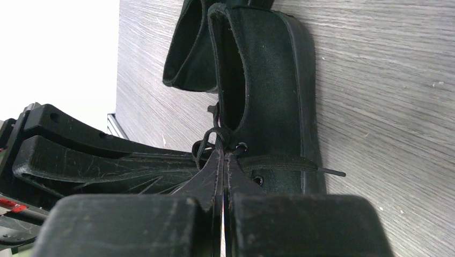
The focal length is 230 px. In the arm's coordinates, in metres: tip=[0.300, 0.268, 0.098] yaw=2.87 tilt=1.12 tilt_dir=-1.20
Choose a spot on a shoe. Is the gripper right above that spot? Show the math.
Shoe: at (263, 43)
Where the gripper would land: (256, 150)
Gap right in the image ≈ 0.003 m
Gap up in the image ≈ 0.076 m
Image right, in the arm's axes = (cos(yaw), sin(yaw)) = (cos(2.87), sin(2.87)) = (-0.963, 0.268)
Image up, in the arm's axes = (-sin(yaw), cos(yaw)) = (-0.268, -0.963)
Move = gap right × image right + gap up × image up = 0.003 × (-0.963, 0.268) + 0.076 × (-0.268, -0.963) = (-0.023, -0.072) m
New position = tip + move = (0.300, 0.268) + (-0.023, -0.072) = (0.277, 0.196) m
Length of the move = √((-0.023)² + (-0.072)²) = 0.076 m
Lined up (within 0.02 m)? 0.076 ≥ 0.02, so no
